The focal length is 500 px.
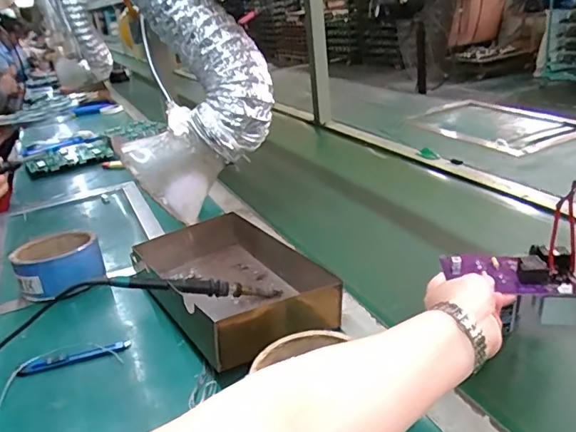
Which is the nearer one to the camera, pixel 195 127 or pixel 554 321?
pixel 554 321

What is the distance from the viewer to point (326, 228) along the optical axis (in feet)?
3.79

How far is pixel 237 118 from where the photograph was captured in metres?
0.84

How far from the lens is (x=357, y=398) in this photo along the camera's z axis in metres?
0.33

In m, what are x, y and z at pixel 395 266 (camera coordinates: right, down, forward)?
(0.247, 0.116, 1.153)

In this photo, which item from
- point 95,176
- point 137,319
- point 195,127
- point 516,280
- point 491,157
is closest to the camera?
point 516,280

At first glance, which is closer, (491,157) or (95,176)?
(491,157)

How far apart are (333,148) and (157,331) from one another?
961 mm

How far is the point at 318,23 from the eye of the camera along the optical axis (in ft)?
4.70

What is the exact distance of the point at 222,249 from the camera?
78.9 centimetres

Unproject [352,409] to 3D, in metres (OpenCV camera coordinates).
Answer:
(0.042, 0.126, 0.326)

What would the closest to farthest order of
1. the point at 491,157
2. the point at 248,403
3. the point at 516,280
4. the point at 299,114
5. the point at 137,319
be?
1. the point at 248,403
2. the point at 516,280
3. the point at 137,319
4. the point at 491,157
5. the point at 299,114

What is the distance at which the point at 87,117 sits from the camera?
2.52 m

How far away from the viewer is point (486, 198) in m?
1.09

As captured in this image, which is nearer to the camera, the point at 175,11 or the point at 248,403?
the point at 248,403

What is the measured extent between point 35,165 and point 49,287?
0.78m

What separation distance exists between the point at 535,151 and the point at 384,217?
361mm

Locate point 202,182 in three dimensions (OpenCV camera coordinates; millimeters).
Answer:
(-148, -58, 864)

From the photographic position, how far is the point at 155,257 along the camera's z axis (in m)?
0.77

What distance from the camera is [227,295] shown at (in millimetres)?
645

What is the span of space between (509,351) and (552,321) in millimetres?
63

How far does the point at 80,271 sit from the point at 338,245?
597 millimetres

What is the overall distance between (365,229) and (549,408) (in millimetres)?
678
